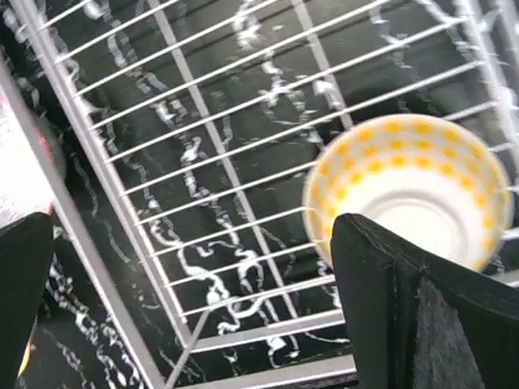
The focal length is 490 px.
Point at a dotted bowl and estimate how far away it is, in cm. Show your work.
Location: (406, 190)
Edges: (305, 185), (511, 195)
Size in pixels = sqrt((511 - 305)**2 + (195 - 185)**2) = 206 px
Physical size ~ 11.6 cm
Depth = focal length * physical size / size in pixels = 490 * 11.6 / 206 = 27.6 cm
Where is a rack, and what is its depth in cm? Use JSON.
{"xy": [195, 76], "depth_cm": 36.9}
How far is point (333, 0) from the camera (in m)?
0.329
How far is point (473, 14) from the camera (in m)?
0.307
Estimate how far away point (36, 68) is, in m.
0.405
